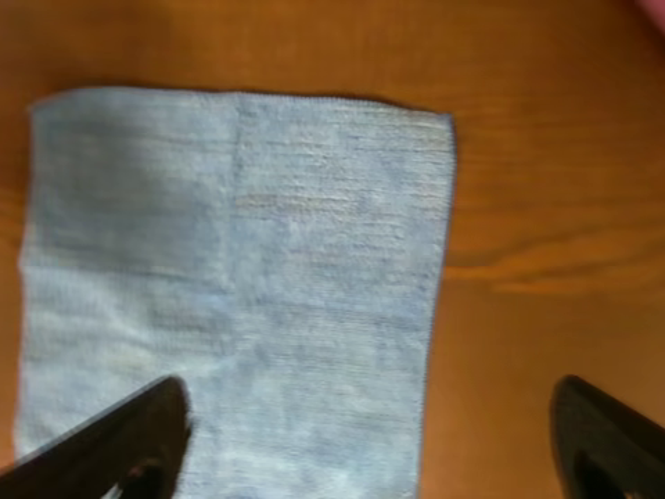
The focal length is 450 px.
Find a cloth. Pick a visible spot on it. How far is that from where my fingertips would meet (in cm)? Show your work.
Where the fingertips would meet: pixel (363, 412), depth ≈ 9.5 cm
Cloth: pixel (232, 258), depth ≈ 32.2 cm
Ahead = object depth - fingertip depth = 32.2 - 9.5 = 22.7 cm
Right of the fingertips ≈ -9.5 cm
Down from the fingertips ≈ -2.7 cm
Total distance = √(ahead² + right² + down²) = √(22.7² + (-9.5)² + (-2.7)²) = 24.8 cm
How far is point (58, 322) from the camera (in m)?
0.334
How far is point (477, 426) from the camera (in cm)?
31.7
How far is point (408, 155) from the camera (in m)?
0.310
